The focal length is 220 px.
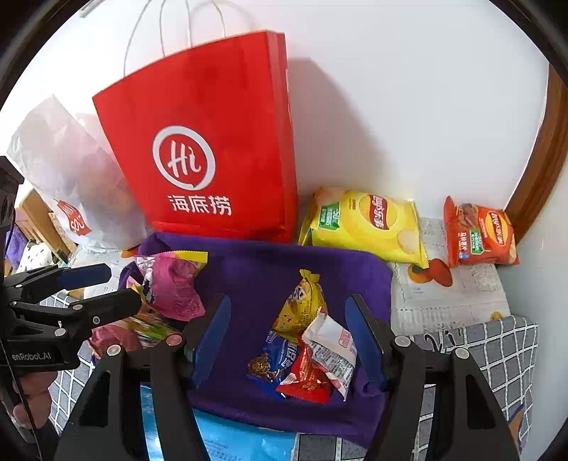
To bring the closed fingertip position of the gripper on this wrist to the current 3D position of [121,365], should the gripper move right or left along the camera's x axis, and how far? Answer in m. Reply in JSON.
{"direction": "left", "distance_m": 0.059}

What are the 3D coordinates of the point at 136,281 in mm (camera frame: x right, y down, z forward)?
(-219, 57, 259)

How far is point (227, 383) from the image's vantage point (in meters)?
0.188

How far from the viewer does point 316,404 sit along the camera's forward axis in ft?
0.557

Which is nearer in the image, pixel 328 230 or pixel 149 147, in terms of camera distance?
pixel 149 147

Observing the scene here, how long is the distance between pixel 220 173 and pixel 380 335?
0.677 feet

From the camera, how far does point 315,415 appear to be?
155 mm

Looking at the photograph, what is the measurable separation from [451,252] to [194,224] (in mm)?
391

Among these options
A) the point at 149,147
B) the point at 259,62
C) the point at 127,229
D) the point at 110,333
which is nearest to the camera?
the point at 259,62

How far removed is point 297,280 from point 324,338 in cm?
9.8

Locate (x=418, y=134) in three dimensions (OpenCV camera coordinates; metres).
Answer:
(0.185, -0.153, 0.247)

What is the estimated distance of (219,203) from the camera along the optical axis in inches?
9.70

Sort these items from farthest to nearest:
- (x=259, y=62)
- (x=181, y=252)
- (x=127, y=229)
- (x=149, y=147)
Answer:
(x=127, y=229)
(x=181, y=252)
(x=149, y=147)
(x=259, y=62)

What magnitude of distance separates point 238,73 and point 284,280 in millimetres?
230

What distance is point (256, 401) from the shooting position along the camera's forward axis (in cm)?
17.3

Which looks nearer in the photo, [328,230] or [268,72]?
[268,72]

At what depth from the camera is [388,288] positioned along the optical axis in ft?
0.764

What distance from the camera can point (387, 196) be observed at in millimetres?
320

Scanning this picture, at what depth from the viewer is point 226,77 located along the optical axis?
5.25 inches

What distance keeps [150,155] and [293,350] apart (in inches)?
10.55

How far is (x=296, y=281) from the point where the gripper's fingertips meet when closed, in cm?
13.8

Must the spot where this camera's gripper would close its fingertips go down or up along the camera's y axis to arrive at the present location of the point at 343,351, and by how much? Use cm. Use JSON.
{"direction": "down", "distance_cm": 6.1}

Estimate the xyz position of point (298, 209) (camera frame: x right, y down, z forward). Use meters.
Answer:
(0.015, -0.051, 0.344)

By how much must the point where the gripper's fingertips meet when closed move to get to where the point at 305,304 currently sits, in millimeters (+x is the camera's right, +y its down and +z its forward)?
(15, 23, 73)

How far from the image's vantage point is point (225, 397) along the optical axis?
0.575ft

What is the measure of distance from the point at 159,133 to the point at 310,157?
0.210m
